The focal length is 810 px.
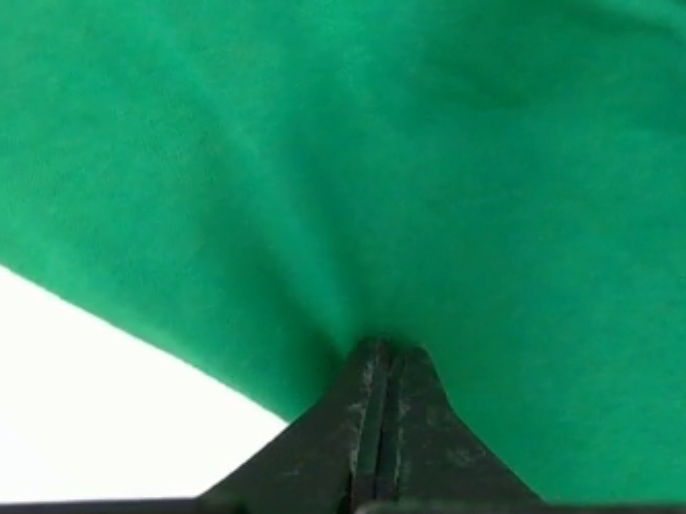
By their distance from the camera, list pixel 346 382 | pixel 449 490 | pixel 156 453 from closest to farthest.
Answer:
pixel 449 490
pixel 346 382
pixel 156 453

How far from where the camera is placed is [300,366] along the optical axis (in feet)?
0.48

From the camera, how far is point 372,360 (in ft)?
0.41

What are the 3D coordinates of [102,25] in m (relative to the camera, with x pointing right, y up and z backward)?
(-0.040, 0.039, -0.139)

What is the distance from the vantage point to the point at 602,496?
142 mm

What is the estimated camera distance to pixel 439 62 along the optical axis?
130mm

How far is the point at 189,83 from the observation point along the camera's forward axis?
0.14 metres

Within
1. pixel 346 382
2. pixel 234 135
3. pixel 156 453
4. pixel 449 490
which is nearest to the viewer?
pixel 449 490

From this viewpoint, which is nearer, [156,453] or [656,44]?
[656,44]

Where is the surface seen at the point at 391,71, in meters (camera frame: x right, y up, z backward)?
(0.008, 0.030, -0.132)

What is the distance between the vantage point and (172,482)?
6.49 inches

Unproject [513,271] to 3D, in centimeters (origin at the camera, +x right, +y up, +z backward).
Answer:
(2.9, -0.2, -13.6)

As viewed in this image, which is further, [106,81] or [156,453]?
[156,453]

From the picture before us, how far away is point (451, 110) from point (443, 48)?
0.01 meters

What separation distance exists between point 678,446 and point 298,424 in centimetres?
7.6

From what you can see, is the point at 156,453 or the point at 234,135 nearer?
the point at 234,135

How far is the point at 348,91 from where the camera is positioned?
135mm

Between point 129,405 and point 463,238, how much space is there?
7.4cm

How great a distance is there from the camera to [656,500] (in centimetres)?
14.1

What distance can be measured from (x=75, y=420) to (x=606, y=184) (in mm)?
111

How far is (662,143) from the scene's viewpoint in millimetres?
127

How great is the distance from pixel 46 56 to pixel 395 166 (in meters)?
0.06
